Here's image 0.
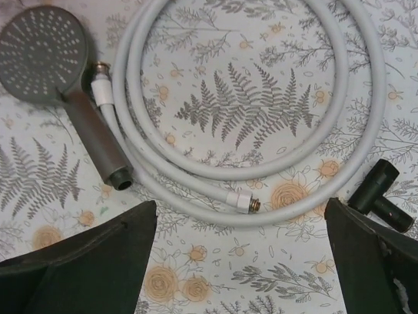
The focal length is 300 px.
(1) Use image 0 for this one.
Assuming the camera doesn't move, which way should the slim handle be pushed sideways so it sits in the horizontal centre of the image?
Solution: right
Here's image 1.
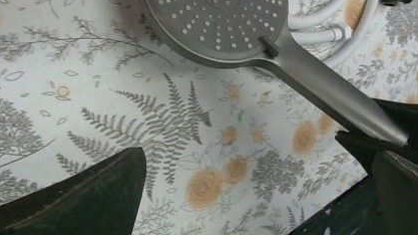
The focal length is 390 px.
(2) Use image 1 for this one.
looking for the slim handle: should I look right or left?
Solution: right
